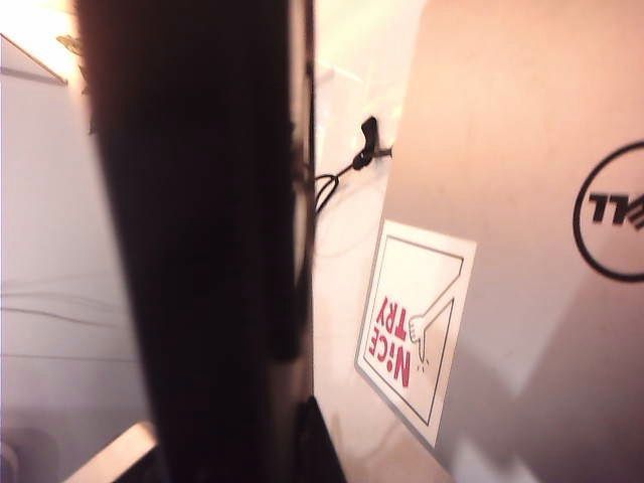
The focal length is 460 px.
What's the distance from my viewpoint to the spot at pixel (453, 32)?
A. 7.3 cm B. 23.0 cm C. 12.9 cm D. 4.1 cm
B.
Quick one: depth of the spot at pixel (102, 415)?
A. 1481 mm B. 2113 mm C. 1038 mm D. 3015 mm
C.
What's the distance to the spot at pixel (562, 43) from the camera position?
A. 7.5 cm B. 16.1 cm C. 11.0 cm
B.
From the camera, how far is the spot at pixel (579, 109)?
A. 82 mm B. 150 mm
B.
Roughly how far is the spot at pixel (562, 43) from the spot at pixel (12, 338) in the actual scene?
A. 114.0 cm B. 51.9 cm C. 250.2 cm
A.
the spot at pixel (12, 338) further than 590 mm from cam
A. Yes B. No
A.
